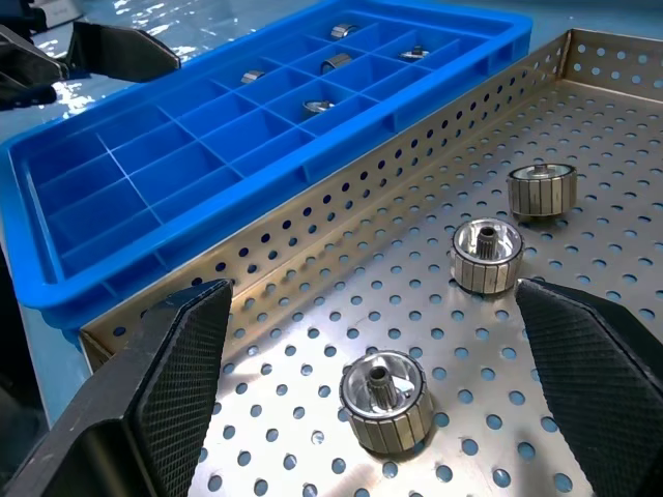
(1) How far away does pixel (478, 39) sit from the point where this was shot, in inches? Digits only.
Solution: 12.8
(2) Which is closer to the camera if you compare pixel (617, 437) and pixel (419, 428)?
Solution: pixel (617, 437)
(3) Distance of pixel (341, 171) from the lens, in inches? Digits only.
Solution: 9.4
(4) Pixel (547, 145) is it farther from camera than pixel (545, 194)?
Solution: yes
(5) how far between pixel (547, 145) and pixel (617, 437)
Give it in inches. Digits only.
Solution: 10.3
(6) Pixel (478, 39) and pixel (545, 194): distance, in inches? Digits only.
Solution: 6.9
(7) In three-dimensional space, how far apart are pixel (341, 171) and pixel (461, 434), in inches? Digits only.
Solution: 5.8
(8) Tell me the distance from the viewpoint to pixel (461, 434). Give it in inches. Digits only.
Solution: 6.5
